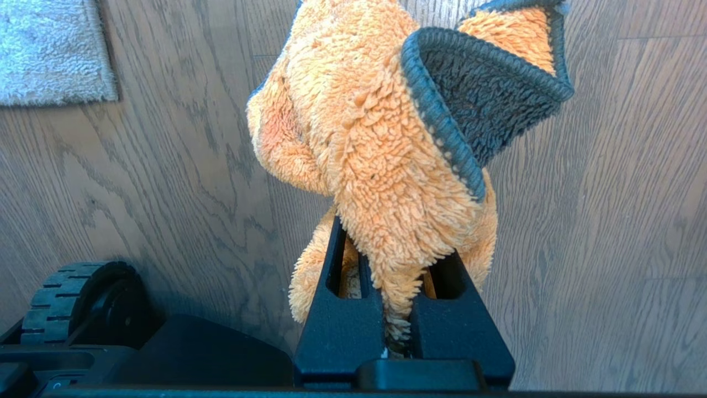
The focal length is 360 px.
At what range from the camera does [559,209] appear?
0.463 meters

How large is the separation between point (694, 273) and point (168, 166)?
72.7cm

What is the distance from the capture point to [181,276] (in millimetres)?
501

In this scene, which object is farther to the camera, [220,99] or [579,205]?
[579,205]

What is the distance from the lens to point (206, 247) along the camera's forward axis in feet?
1.578

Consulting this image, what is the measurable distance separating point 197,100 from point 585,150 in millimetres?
465

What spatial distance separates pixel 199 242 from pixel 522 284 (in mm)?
460

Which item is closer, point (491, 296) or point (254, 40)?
point (254, 40)

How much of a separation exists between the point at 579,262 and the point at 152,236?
23.20 inches

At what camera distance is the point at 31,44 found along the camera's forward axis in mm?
351

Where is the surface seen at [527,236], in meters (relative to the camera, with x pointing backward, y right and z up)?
(-0.480, 0.237, -0.052)

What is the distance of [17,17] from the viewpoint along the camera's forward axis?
1.132 ft

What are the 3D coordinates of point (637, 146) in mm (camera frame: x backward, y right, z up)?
(-423, 345, 61)

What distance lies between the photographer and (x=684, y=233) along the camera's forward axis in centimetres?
46.7

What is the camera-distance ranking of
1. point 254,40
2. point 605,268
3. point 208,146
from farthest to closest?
point 605,268 → point 208,146 → point 254,40

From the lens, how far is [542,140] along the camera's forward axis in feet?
1.391

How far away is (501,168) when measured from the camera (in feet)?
1.435

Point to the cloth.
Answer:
(375,137)
